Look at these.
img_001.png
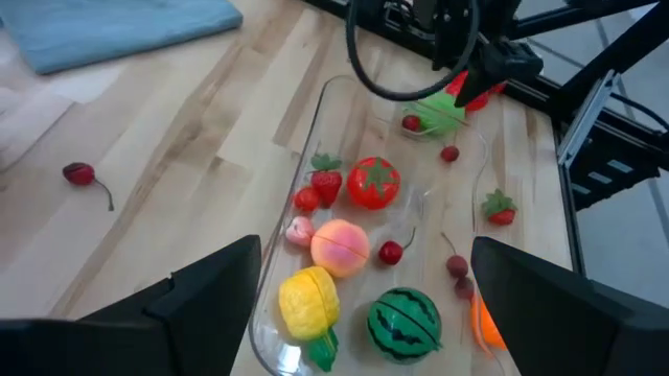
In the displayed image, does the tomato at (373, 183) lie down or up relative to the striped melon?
up
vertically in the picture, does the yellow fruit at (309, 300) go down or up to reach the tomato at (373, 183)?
up
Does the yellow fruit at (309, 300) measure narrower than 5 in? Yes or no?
Yes
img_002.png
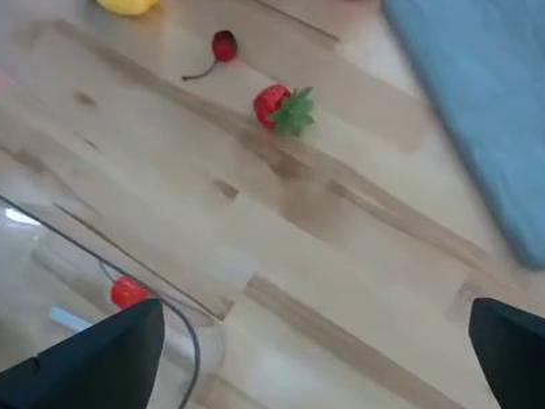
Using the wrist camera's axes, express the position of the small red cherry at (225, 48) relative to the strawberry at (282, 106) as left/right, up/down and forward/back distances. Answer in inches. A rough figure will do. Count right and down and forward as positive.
[-2, -2, 1]
